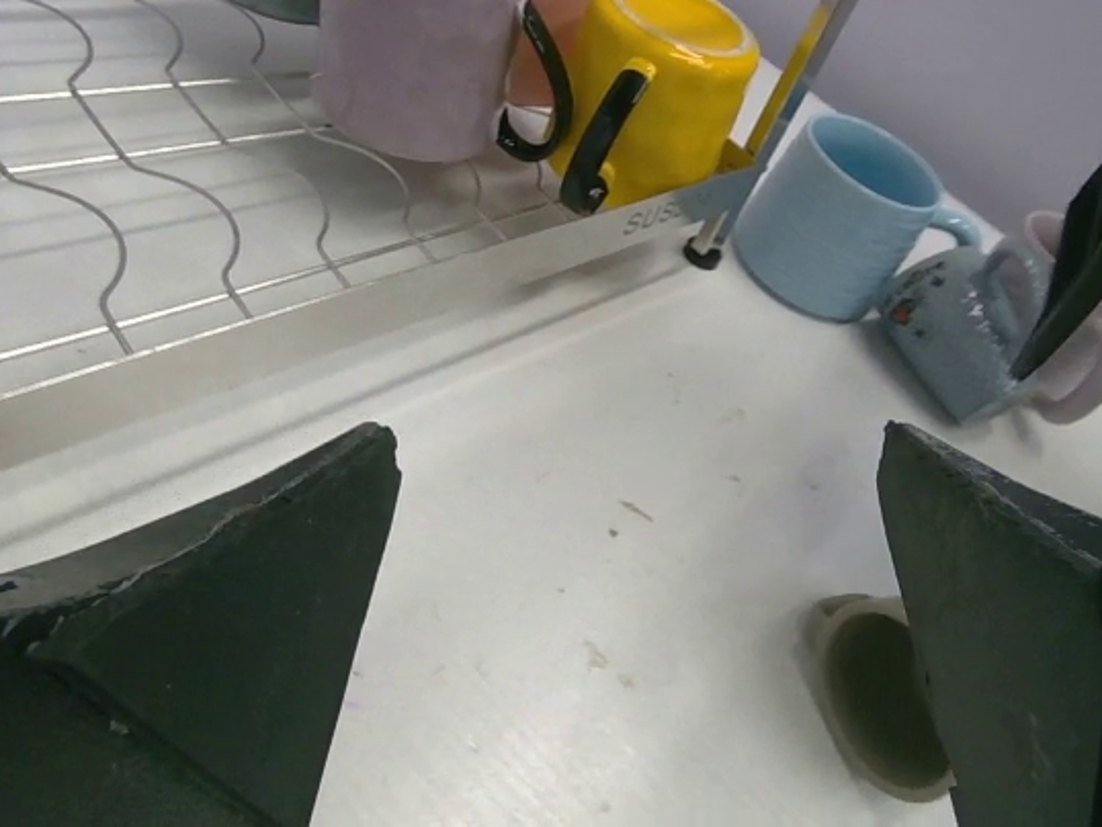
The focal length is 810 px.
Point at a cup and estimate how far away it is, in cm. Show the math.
Location: (427, 3)
Edge pixels: (322, 15), (554, 43)
Apparent size = sqrt((554 - 322)**2 + (43 - 15)**2) = 234 px
True size ~ 9.6 cm
Distance = focal length * true size / apparent size = 810 * 9.6 / 234 = 33.2 cm
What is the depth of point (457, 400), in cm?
34.0
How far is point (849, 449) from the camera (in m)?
0.413
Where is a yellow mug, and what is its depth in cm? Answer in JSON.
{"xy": [664, 60], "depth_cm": 34.1}
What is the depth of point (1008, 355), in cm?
43.3
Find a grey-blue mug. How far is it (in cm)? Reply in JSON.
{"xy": [832, 222], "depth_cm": 44.5}
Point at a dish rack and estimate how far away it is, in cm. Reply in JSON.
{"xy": [191, 238], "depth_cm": 34.4}
